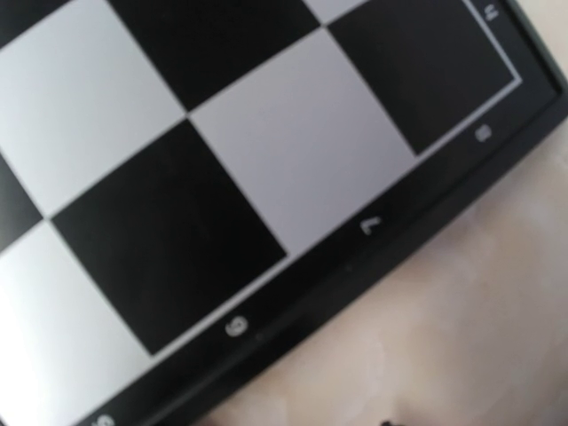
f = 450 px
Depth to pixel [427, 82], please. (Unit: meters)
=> 0.090 m
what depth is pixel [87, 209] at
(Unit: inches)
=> 3.1 in
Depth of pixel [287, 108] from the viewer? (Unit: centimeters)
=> 8.4 cm
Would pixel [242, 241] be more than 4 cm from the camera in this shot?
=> Yes
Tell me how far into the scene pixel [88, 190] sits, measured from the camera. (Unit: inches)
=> 3.1 in
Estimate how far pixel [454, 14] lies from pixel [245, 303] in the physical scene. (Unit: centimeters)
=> 7.6 cm
